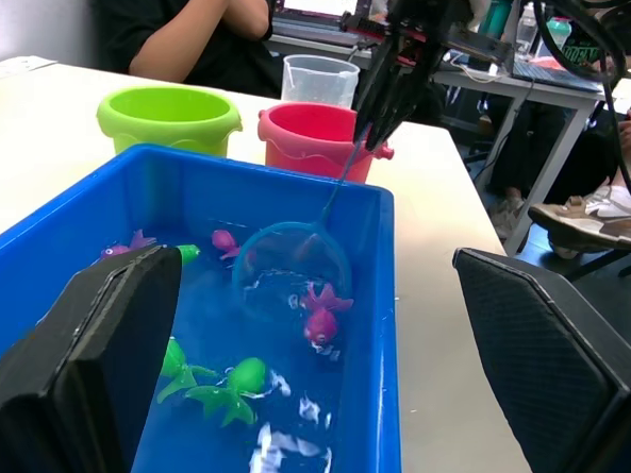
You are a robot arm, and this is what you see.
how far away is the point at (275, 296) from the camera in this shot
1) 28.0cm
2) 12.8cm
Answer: 1
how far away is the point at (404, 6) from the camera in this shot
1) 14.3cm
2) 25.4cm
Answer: 2
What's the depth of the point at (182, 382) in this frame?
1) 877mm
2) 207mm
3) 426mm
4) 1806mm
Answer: 2
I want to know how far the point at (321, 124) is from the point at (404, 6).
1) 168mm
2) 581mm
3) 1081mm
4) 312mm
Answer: 1
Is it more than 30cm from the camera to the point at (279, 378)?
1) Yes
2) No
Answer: 2
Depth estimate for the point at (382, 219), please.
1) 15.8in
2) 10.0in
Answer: 2
